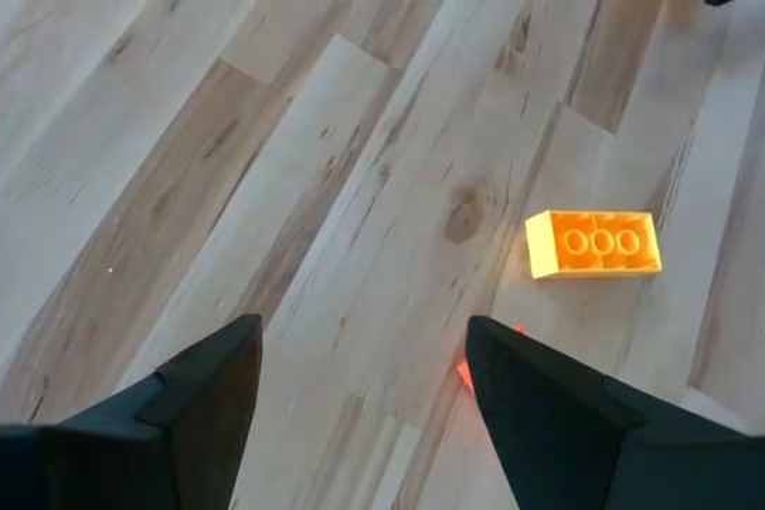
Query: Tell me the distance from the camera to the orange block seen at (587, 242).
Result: 231 millimeters
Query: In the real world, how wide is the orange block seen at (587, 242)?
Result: 34 millimeters
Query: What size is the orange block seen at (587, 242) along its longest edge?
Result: 68 millimeters
